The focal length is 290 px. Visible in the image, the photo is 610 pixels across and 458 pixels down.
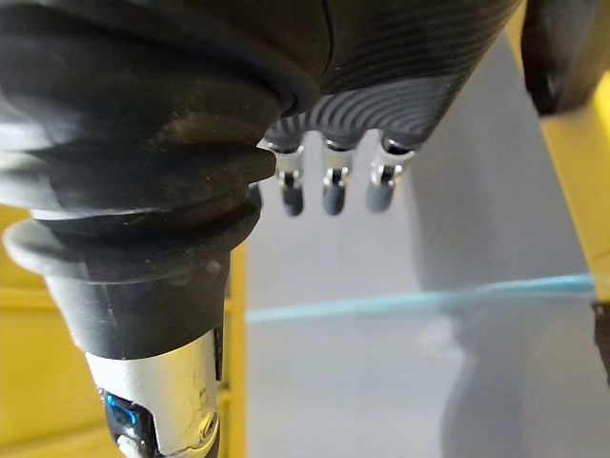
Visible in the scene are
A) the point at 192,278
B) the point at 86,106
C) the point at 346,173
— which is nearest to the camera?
the point at 86,106

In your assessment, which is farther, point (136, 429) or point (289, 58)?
point (136, 429)

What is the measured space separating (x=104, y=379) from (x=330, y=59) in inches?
3.96

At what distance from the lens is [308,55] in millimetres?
60

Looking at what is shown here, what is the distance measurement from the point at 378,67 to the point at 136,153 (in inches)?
2.46

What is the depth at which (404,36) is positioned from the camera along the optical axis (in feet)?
0.213

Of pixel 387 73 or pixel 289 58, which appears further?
pixel 387 73

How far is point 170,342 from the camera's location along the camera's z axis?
0.075m

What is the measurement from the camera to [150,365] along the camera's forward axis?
0.076 metres

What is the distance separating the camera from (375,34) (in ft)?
0.208

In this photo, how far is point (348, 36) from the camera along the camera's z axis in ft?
0.203

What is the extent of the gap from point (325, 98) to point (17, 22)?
0.072 meters

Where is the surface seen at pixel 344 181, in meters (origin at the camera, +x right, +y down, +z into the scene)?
(0.028, -0.035, 0.171)

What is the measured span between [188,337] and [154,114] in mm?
56

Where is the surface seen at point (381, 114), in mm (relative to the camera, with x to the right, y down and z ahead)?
(28, -42, 96)

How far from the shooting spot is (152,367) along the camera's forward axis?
7.7 cm

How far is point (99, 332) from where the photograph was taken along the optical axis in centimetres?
6.5

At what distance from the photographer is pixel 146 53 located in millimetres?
44

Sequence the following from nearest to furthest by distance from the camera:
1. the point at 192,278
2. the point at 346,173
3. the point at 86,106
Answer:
1. the point at 86,106
2. the point at 192,278
3. the point at 346,173

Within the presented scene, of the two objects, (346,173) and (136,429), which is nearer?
(136,429)

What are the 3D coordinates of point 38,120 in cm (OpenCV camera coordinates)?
(-3.8, -1.7, 4.1)

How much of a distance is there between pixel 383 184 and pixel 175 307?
0.132 metres

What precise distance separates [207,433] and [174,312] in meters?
0.059
